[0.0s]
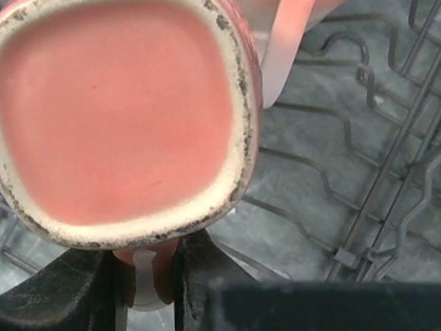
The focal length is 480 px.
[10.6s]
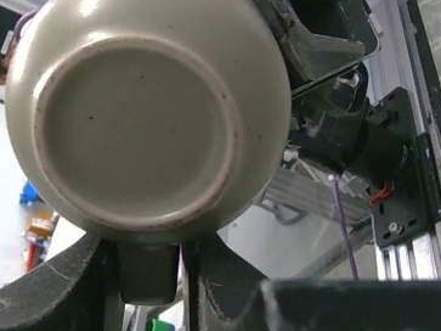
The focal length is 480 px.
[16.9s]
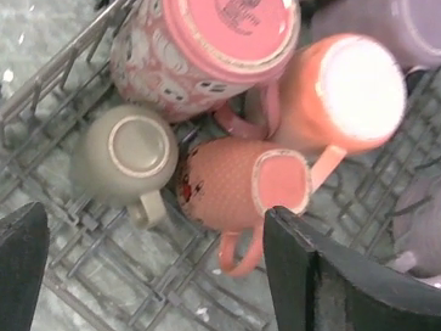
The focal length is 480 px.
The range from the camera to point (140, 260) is 13.9 inches.
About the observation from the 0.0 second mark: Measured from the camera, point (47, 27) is 2.7 inches away.
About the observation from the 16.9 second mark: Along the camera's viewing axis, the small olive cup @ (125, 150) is 11.5 inches out.
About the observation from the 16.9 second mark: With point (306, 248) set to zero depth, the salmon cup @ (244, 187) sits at 7.2 inches.
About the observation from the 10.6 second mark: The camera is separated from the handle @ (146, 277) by 4.5 inches.
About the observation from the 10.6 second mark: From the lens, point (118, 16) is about 3.4 inches away.
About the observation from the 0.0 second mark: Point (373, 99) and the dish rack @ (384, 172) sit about 1.7 inches from each other.
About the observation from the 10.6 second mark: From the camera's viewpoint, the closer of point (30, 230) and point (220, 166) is point (220, 166).
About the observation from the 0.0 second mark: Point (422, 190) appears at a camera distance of 11.8 inches.
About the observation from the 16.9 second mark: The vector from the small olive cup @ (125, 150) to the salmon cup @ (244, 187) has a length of 3.0 inches.
